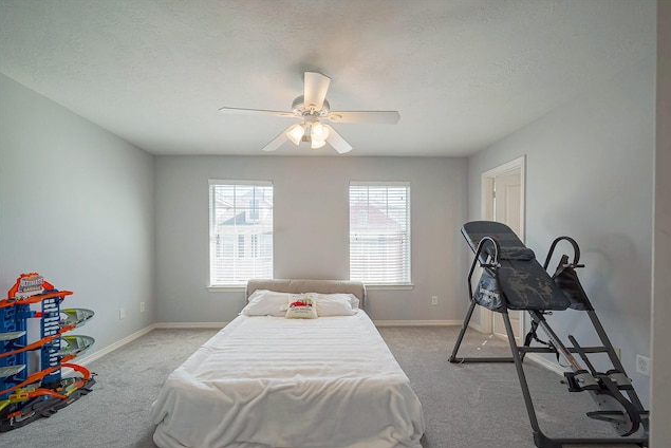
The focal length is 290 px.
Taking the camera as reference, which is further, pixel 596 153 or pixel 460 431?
pixel 596 153

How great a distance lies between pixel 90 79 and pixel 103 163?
1335 mm

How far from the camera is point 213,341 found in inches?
98.2

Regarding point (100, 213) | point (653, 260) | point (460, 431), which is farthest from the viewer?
point (100, 213)

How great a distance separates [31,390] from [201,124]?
8.69 ft

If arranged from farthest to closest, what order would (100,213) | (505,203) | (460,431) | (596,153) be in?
(505,203), (100,213), (596,153), (460,431)

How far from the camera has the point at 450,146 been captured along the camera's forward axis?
3985mm

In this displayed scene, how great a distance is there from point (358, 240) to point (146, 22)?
3.42m

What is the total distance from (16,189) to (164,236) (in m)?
2.01

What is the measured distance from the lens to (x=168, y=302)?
428 centimetres

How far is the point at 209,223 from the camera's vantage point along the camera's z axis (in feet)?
14.2

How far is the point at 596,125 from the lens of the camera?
246 cm

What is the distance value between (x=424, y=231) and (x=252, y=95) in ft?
10.2

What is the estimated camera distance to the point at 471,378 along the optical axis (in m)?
2.75

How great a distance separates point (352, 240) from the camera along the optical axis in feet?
14.5

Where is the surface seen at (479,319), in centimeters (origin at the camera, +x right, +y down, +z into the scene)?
(206, 137, 420)

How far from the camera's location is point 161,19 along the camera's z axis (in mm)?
1663

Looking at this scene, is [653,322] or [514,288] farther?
[514,288]

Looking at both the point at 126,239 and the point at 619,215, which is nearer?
the point at 619,215

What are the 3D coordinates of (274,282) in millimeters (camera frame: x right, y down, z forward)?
(-859, 824, 4113)

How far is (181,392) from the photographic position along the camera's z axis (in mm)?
1770

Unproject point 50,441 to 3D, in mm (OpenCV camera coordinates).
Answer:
(-1862, 1418, 1912)

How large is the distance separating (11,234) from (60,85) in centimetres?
125
